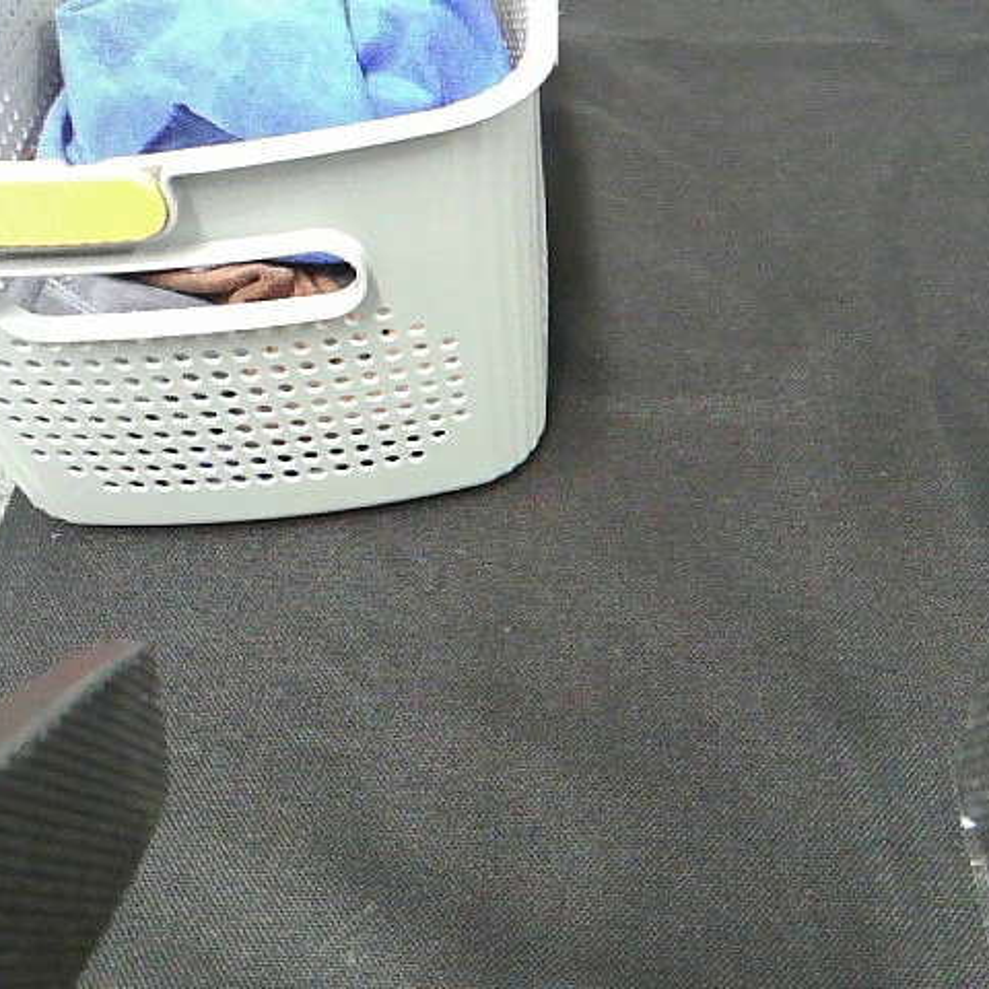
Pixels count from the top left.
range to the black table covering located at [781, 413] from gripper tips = 0.37 metres
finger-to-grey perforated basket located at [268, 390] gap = 0.28 metres
